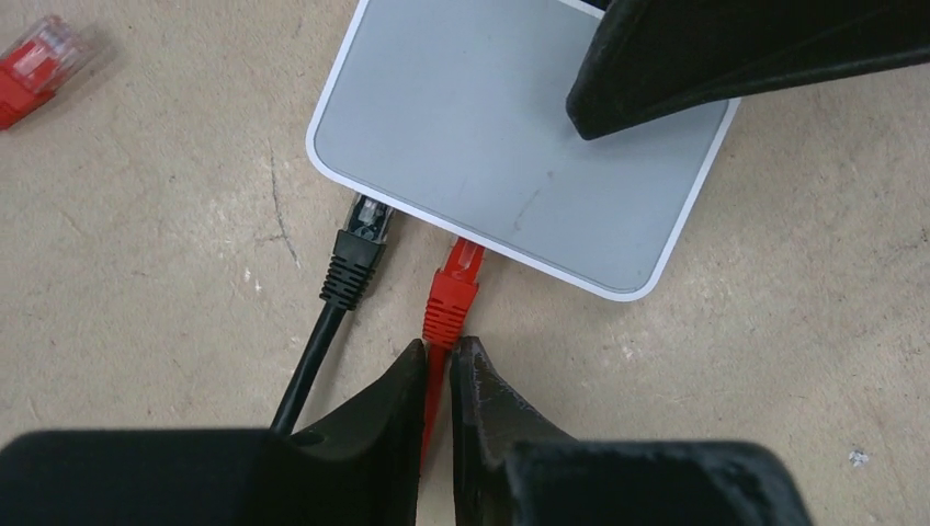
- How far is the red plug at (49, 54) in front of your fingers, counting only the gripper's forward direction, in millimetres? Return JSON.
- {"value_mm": 65}
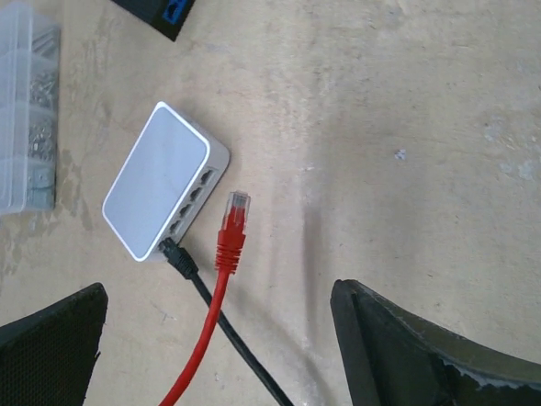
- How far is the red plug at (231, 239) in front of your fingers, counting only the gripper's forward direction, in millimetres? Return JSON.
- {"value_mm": 47}
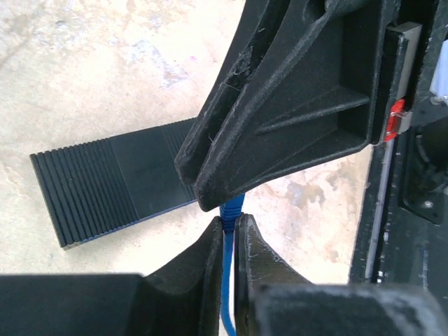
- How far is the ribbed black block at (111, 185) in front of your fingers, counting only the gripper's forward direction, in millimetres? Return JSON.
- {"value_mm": 53}
